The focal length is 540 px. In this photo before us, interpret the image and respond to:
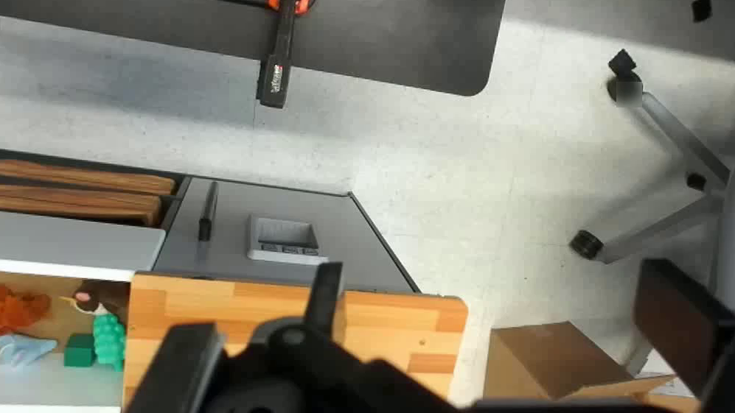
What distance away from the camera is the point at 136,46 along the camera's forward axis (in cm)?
104.5

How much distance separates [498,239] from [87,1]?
103.9 cm

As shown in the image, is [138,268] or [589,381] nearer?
[138,268]

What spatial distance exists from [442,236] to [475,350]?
1.098 feet

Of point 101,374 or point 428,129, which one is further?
point 428,129

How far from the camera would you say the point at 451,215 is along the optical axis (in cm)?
125.2

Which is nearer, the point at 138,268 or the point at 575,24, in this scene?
the point at 138,268

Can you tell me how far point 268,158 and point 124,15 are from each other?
2.320 ft

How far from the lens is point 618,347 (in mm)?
1451

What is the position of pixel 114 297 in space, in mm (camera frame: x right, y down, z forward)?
(-298, 109, 660)

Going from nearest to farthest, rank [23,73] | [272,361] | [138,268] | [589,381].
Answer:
[272,361]
[138,268]
[23,73]
[589,381]

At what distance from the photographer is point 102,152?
1.082m

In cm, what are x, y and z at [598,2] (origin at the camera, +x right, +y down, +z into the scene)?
(50.9, -45.0, 117.6)

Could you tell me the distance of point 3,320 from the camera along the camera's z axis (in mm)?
631

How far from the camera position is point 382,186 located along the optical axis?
1204 mm

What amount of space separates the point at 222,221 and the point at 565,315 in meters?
0.956

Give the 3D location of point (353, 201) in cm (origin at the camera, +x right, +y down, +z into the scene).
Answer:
(-2.9, -1.1, 118.7)

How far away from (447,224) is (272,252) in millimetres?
608

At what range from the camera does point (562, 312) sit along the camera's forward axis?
1.387 m

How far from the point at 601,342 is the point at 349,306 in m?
1.070

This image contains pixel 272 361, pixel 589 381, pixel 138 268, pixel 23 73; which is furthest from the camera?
pixel 589 381

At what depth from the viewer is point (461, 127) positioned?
1199 millimetres

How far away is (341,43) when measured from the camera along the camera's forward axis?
469 millimetres
